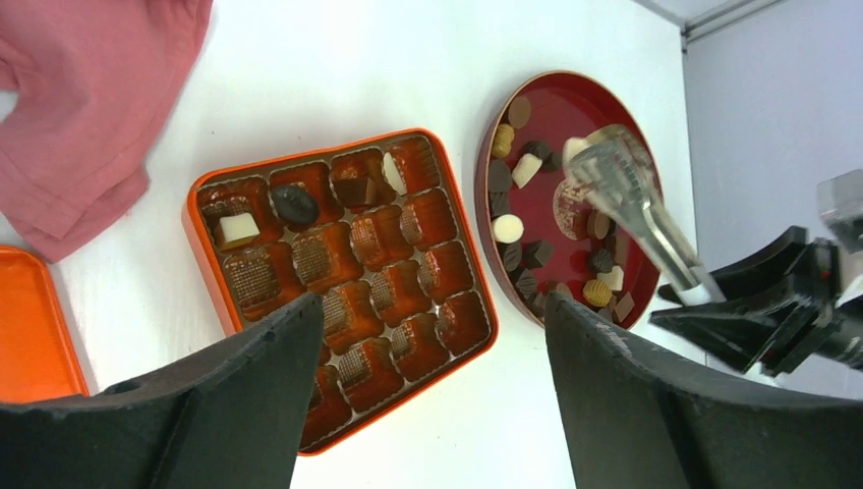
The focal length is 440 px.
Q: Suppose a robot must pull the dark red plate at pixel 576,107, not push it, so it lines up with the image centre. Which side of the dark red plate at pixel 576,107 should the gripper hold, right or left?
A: Left.
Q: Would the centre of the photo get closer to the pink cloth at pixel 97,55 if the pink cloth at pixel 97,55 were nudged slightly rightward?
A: Yes.
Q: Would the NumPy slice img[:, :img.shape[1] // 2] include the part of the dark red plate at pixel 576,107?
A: No.
